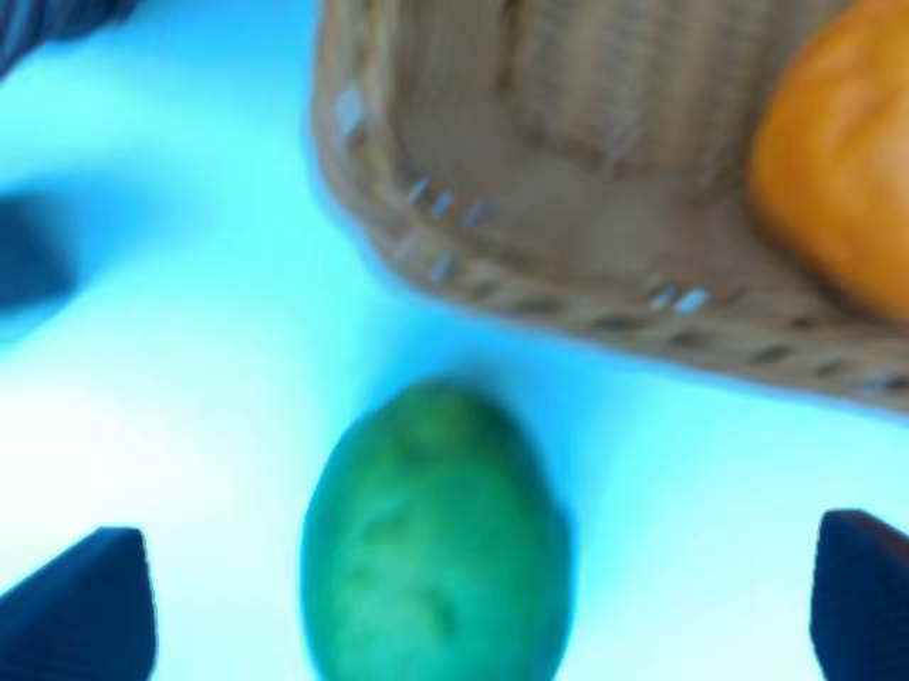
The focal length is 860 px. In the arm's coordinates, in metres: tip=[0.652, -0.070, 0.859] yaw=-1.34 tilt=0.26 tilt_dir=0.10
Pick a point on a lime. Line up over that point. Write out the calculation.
Lime: at (432, 546)
Spot straight below the gripper: (445, 427)
Gap right in the picture: about -0.004 m
Gap up in the picture: about -0.022 m
Picture right, in the arm's axes = (cos(yaw), sin(yaw)) = (cos(-1.34), sin(-1.34)) = (0.229, -0.973)
Picture up, in the arm's axes = (-sin(yaw), cos(yaw)) = (0.973, 0.229)
Move = gap right * picture right + gap up * picture up = -0.004 * (0.229, -0.973) + (-0.022) * (0.973, 0.229) = (-0.022, -0.001) m
Goal = tip + move = (0.652, -0.070) + (-0.022, -0.001) = (0.630, -0.071) m
Length of the move = sqrt((-0.022)^2 + (-0.001)^2) = 0.022 m
Lined up before moving (within 0.02 m)? 0.022 >= 0.02, so no
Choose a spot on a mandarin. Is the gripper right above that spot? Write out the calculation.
Mandarin: at (838, 170)
Spot straight below the gripper: (445, 427)
Gap right in the picture: about 0.076 m
Gap up in the picture: about 0.056 m
Picture right, in the arm's axes = (cos(yaw), sin(yaw)) = (cos(-1.34), sin(-1.34)) = (0.229, -0.973)
Picture up, in the arm's axes = (-sin(yaw), cos(yaw)) = (0.973, 0.229)
Move = gap right * picture right + gap up * picture up = 0.076 * (0.229, -0.973) + 0.056 * (0.973, 0.229) = (0.072, -0.061) m
Goal = tip + move = (0.652, -0.070) + (0.072, -0.061) = (0.724, -0.131) m
Length of the move = sqrt(0.072^2 + (-0.061)^2) = 0.094 m
Lined up (within 0.02 m)? 0.094 >= 0.02, so no
